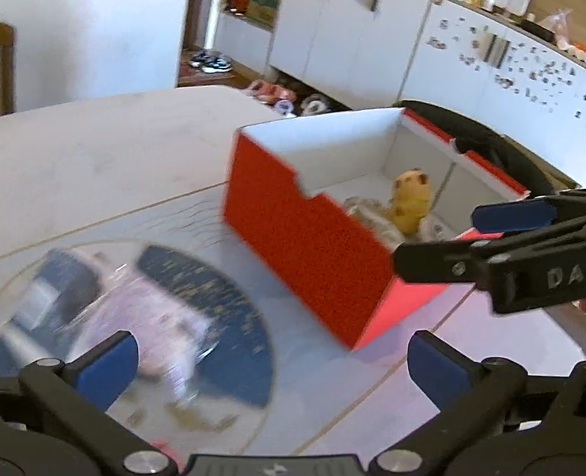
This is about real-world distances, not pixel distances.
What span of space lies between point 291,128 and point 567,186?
168.2 centimetres

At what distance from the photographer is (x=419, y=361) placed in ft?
0.41

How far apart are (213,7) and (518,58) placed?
220.2 centimetres

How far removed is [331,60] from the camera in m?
2.36

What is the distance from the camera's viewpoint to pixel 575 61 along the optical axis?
145.6 centimetres

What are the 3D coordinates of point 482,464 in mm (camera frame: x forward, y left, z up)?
(56, -30, -35)

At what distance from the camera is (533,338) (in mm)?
432

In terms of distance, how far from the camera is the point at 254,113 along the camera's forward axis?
692 mm

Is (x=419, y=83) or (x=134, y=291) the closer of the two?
(x=134, y=291)

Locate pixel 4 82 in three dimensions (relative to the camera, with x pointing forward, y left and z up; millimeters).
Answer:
(931, 784, 428)

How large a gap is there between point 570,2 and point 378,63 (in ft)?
3.67

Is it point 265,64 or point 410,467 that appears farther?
point 265,64

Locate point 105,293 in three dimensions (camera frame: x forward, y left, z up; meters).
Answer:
(0.304, 0.142, -0.043)

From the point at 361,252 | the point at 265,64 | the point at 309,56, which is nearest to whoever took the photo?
the point at 361,252

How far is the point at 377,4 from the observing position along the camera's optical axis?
6.642 ft

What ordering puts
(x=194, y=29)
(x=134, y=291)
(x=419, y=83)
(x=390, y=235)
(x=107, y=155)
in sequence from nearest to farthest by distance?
(x=134, y=291) → (x=390, y=235) → (x=107, y=155) → (x=419, y=83) → (x=194, y=29)

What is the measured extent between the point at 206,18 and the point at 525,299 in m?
3.32

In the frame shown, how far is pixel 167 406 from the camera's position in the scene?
285 mm

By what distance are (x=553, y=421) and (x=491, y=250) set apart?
3.91 inches

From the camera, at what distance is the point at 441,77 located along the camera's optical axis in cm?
193.7

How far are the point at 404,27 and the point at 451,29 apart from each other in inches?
10.57

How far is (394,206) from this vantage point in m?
0.50

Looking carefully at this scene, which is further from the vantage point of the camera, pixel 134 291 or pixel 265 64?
pixel 265 64
